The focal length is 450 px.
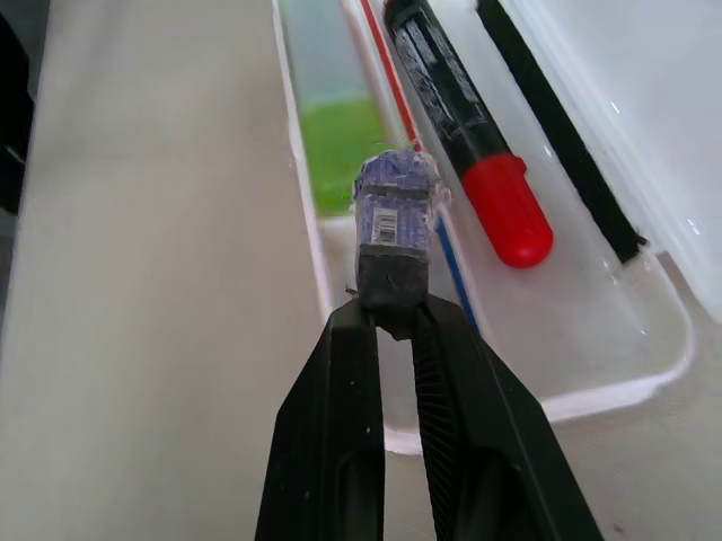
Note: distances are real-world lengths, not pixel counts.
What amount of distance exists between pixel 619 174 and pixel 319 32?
121 millimetres

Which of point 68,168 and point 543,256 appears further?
point 68,168

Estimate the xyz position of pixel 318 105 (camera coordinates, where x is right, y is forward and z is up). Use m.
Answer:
(-0.013, 0.149, 0.056)

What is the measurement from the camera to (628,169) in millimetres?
148

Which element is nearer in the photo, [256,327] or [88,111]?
[256,327]

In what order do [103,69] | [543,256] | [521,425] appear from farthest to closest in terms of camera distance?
[103,69], [543,256], [521,425]

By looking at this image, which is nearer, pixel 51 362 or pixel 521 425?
pixel 521 425

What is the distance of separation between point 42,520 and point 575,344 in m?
0.150

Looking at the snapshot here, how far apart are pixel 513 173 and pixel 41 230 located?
165mm

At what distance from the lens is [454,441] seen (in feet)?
0.203

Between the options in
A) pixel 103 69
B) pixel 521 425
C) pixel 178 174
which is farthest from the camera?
pixel 103 69

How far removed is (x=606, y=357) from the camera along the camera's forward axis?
11.9 centimetres

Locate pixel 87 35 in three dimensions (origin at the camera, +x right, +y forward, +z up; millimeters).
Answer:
(-131, 215, 115)

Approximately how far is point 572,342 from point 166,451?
0.115m

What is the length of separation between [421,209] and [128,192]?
120 mm

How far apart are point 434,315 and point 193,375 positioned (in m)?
0.081

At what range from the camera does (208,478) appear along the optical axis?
0.117 metres

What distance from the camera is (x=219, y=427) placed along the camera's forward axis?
0.123 metres

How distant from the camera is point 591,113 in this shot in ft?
0.525

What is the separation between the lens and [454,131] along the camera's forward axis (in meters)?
0.143

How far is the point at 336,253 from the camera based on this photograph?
0.446ft

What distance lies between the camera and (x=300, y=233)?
0.149 metres

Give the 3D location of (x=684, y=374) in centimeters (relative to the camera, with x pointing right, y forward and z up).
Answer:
(8.6, 11.6, -2.7)
